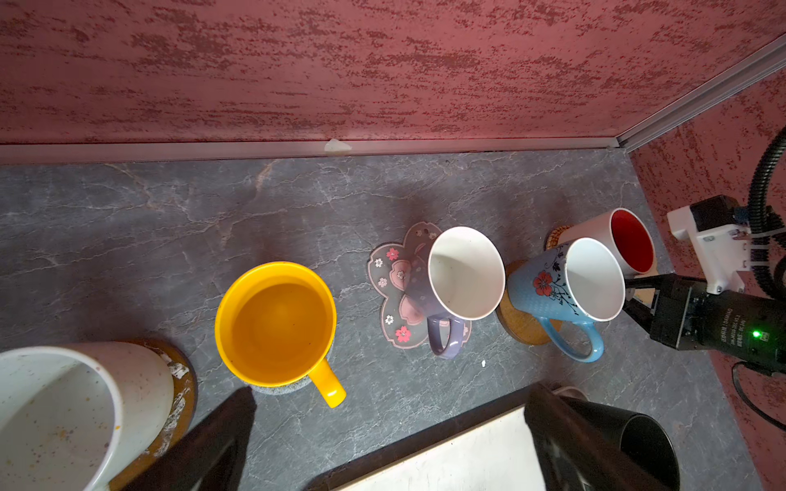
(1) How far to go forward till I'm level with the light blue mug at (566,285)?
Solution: about 6.5 inches
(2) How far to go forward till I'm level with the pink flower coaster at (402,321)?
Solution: about 7.6 inches
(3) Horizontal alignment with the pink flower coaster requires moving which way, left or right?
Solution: right
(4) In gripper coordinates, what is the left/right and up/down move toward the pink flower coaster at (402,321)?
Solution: right 0.6 inches, down 5.5 inches
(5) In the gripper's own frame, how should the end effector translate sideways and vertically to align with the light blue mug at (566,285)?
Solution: right 6.9 inches, down 2.8 inches
